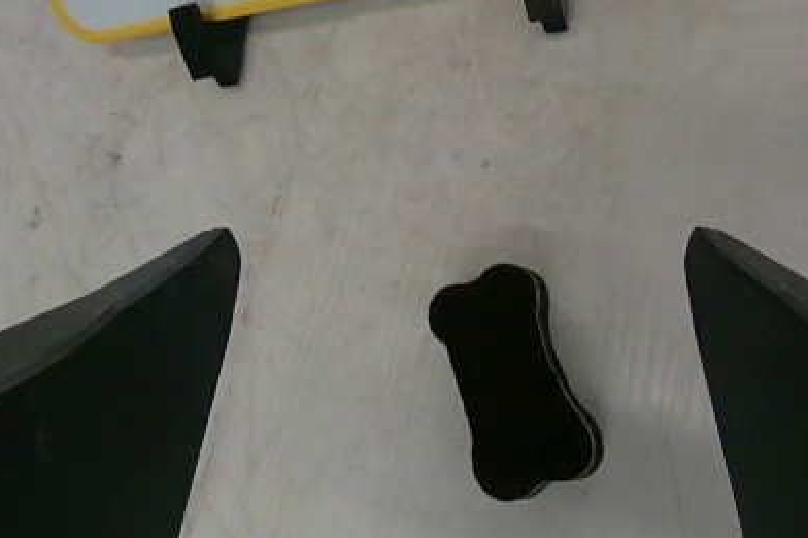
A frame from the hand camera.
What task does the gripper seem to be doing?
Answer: Reaching to pick something up
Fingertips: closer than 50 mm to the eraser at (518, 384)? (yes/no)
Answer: No
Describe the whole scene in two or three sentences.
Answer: The camera looks down at a pale, slightly scuffed surface, with a dark gripper finger on either side of the view. A black, bone-shaped block with a thin pale line along its side lies between them. At the top, part of a whitish panel with a yellow border can be seen, along with two dark supports or clips.
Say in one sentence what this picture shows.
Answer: A dark, bone-shaped object that looks like a whiteboard eraser lies on a pale surface between two gripper fingers.
